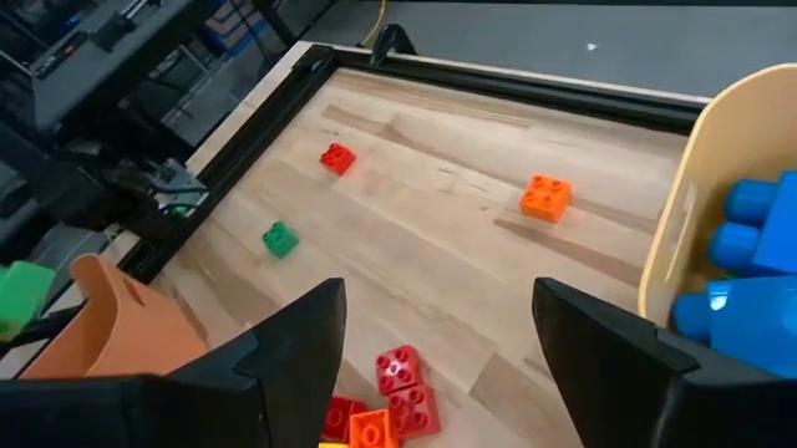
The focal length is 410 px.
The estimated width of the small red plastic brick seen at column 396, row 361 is 3.4 cm.
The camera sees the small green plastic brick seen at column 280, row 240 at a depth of 46.6 cm.
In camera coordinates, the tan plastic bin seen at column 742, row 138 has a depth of 22.6 cm.
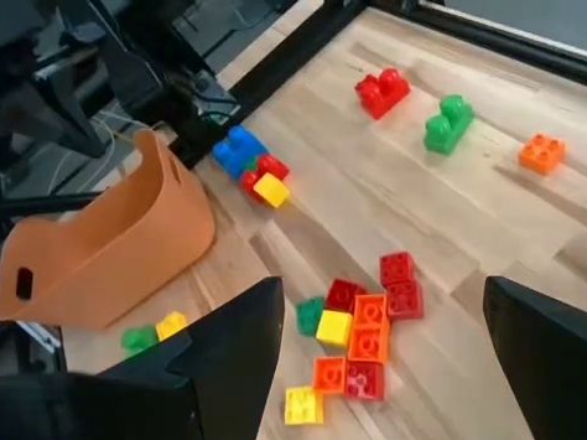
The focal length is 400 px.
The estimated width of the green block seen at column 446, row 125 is 4.1 cm.
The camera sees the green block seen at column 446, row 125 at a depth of 45.5 cm.
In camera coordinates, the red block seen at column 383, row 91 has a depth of 54.1 cm.
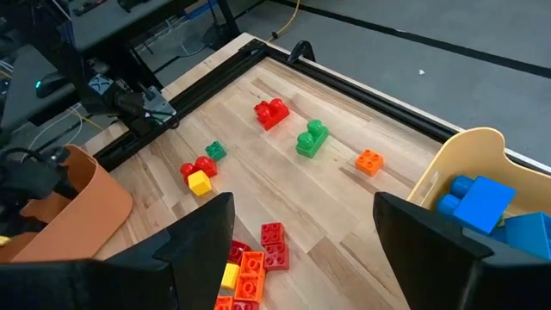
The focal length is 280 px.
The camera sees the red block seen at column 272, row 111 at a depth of 57.7 cm.
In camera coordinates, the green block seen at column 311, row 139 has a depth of 49.0 cm.
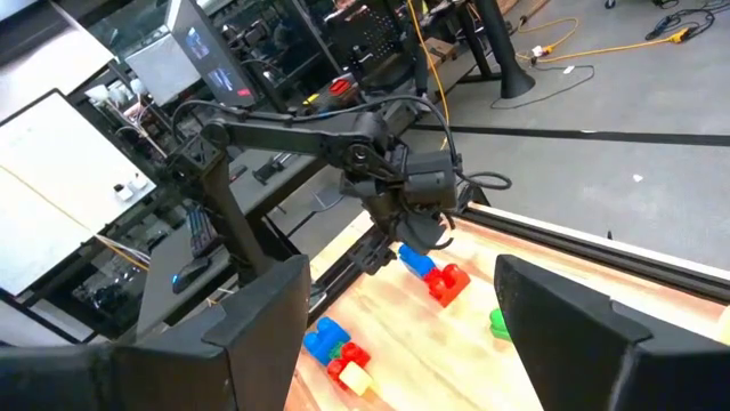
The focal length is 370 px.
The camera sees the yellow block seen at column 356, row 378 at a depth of 53.9 cm.
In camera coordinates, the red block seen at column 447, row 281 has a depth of 58.5 cm.
